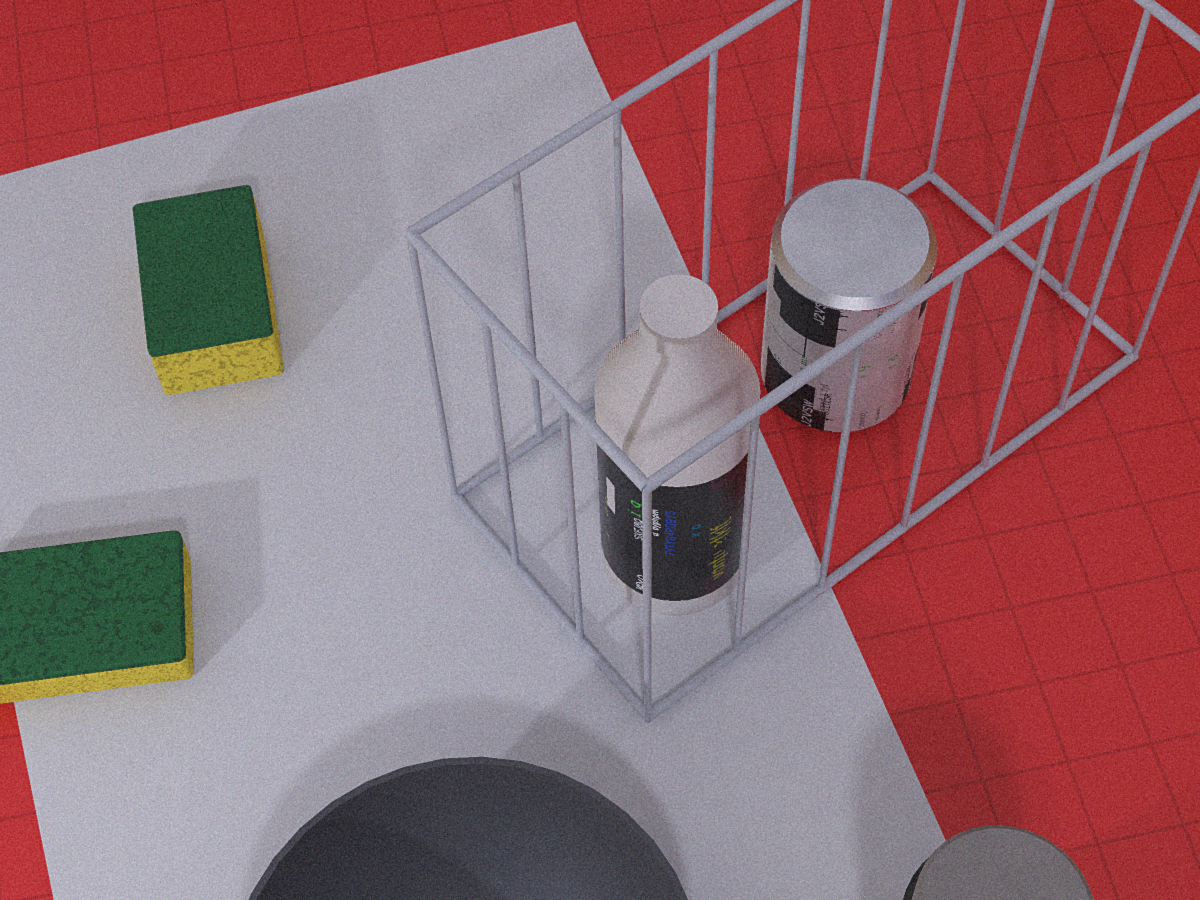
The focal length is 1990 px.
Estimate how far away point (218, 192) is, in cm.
99.7
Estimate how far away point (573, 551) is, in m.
0.829
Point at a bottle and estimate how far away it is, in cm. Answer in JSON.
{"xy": [655, 424], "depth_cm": 78.9}
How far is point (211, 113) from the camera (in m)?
1.078
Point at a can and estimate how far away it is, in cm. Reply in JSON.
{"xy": [841, 289], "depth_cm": 87.2}
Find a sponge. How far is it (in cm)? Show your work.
Location: (206, 290)
Opposite edges: (191, 194), (219, 385)
Size in pixels = sqrt((219 - 191)^2 + (385 - 194)^2) = 193 px
Actual size ≈ 9.9 cm
Distance from the camera = focal length * actual size / size in pixels = 1990 * 9.9 / 193 = 102.1 cm
